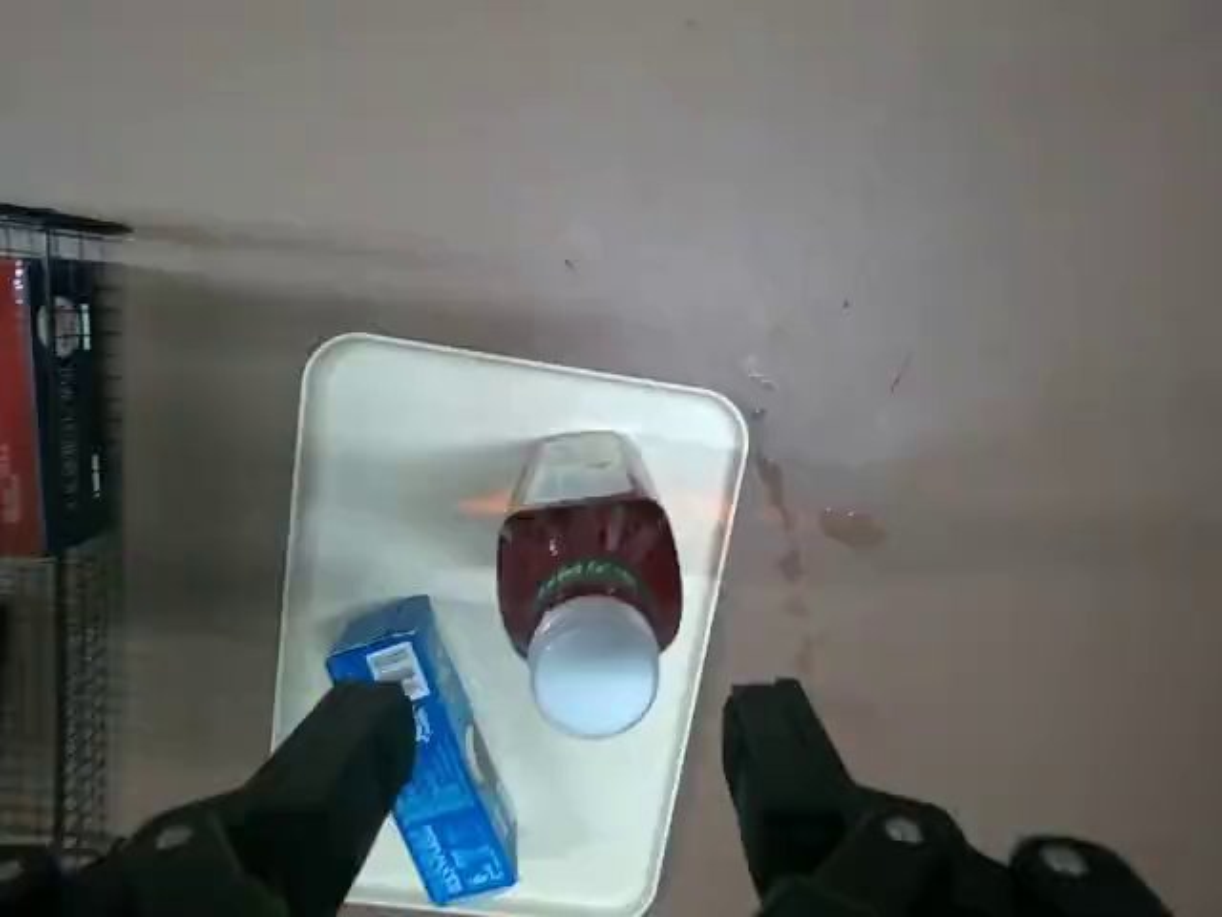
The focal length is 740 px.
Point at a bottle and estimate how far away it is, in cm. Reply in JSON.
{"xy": [587, 558], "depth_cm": 26.0}
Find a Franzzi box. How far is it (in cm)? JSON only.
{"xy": [451, 812], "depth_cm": 43.1}
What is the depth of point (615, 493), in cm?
29.7
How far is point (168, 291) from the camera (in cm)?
42.0
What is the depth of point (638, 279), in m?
0.435
